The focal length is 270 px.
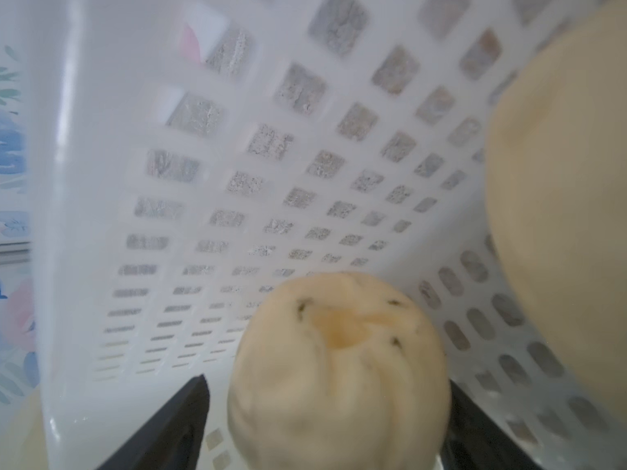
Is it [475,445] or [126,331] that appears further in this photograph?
[126,331]

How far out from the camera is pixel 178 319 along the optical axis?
3.95 inches

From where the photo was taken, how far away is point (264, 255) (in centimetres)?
8.7

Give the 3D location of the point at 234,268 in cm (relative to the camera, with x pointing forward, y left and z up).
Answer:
(8.7, 2.5, -1.0)

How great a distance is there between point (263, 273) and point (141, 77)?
0.062 metres

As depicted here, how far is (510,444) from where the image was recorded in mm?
60

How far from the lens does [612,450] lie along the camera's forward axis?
73 mm

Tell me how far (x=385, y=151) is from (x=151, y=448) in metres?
0.083

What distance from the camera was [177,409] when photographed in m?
0.072

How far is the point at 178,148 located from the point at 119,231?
0.025 meters

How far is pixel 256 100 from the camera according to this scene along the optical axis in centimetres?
5.0

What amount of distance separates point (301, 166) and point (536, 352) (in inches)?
3.49

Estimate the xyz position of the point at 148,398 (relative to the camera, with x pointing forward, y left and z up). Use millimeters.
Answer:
(132, 78, -72)

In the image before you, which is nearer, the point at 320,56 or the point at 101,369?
the point at 320,56

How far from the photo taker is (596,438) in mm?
74

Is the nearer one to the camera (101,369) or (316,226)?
(316,226)

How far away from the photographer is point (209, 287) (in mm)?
91

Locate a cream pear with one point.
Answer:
[338,373]
